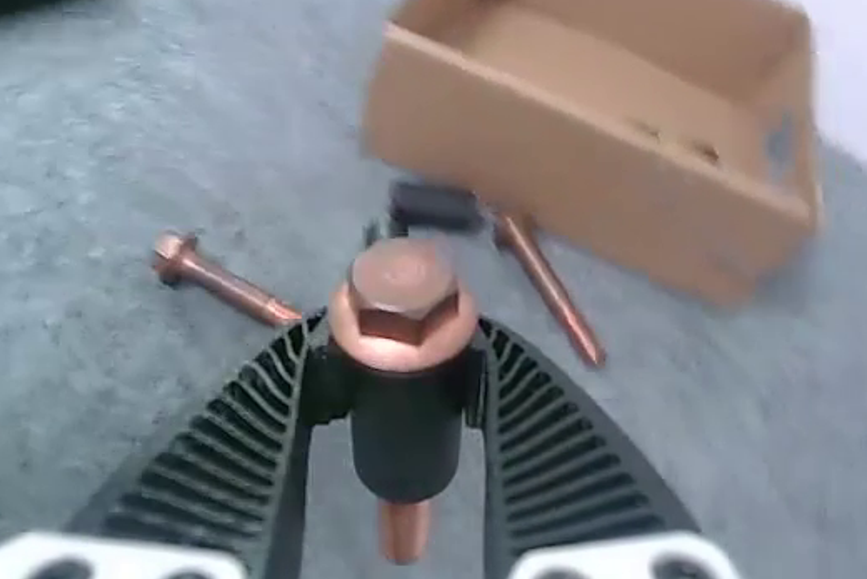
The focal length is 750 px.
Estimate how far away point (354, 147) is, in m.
0.349
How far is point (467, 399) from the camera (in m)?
0.118
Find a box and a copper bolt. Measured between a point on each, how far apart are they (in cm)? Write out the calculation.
Box: at (574, 75), depth ≈ 43.5 cm
Copper bolt: at (177, 261), depth ≈ 26.7 cm
Offset across the image ≈ 19.1 cm
Depth offset = 43.5 - 26.7 = 16.8 cm
Distance = sqrt(offset across the image^2 + depth offset^2) = sqrt(19.1^2 + 16.8^2) = 25.4 cm
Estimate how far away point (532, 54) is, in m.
0.441
